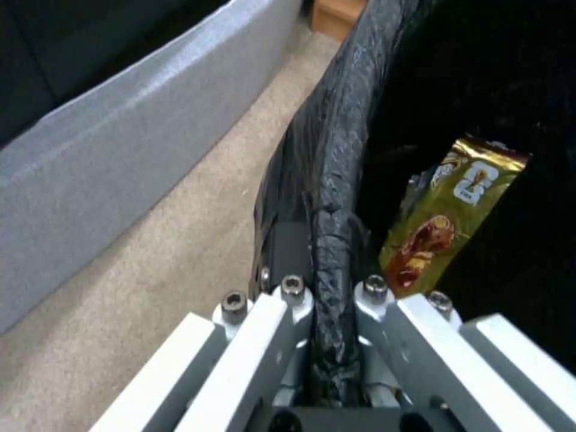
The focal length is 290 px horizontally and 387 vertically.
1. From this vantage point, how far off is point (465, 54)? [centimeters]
17.7
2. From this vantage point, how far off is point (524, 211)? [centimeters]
21.2
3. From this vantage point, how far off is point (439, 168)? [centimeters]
22.3
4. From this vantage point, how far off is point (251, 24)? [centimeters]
54.6
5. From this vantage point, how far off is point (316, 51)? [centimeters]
82.0
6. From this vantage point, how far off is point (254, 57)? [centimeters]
60.0
